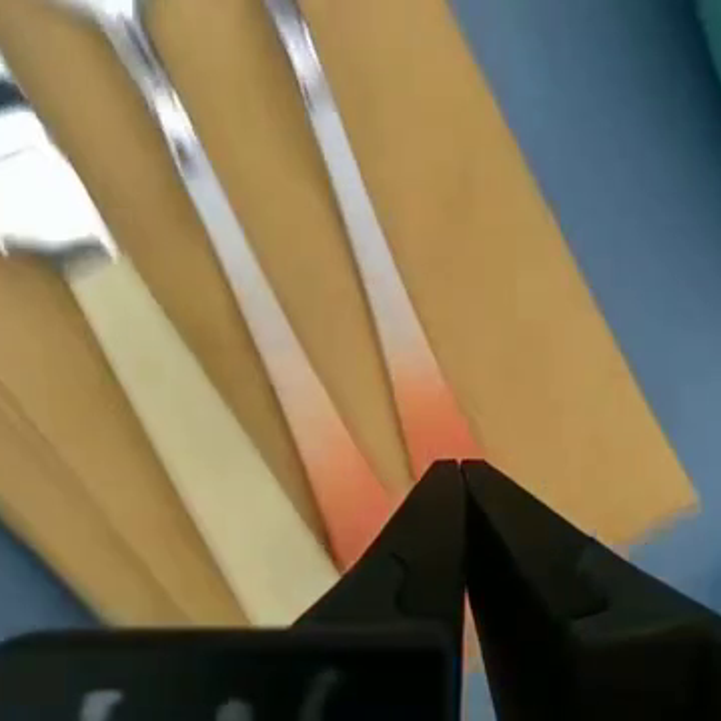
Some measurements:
how far is the yellow napkin seen at [529, 263] off the gripper line vertically in the hand cam
[centimeters] Round it. Positive means up. -> +3
Would you say the knife seen at [11, 161] is left or right of the gripper? -> left
Using the camera on the wrist, should the hand be nudged up or down to point right at the knife seen at [11, 161]? -> up
Along the approach direction, how far must the gripper still advance to reach the yellow napkin seen at [529, 263], in centimeters? Round it. -> 5
Are my fingertips within 4 centimeters of the orange handles seen at [419, 423]? -> yes
How far is the yellow napkin seen at [529, 263] displaced sideways from the gripper fingers, in centimeters? Round it. Positive means left. -> -2
